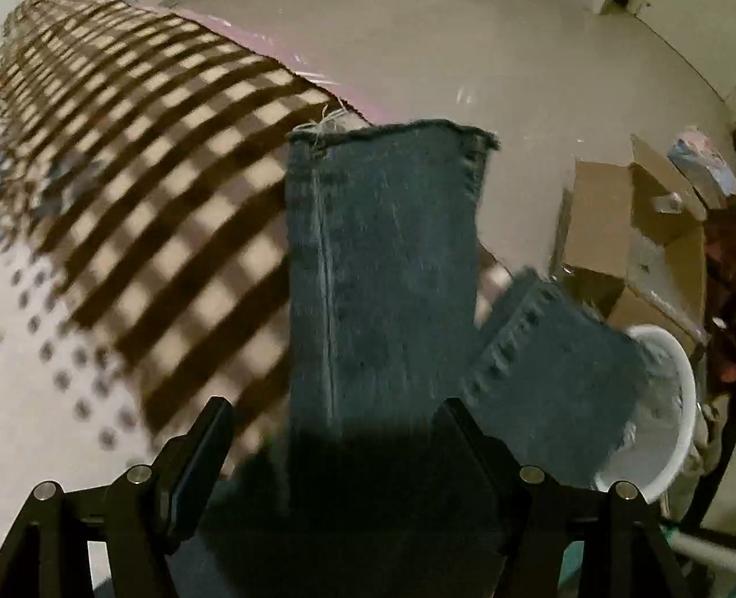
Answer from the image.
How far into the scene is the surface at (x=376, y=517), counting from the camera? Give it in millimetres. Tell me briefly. Roughly 166 mm.
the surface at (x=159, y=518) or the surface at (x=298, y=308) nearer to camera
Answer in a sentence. The surface at (x=159, y=518) is the nearer one.
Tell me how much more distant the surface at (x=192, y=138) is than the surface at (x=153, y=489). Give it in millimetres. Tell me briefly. 155 mm, approximately.
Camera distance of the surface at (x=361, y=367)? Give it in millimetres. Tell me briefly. 194 mm.
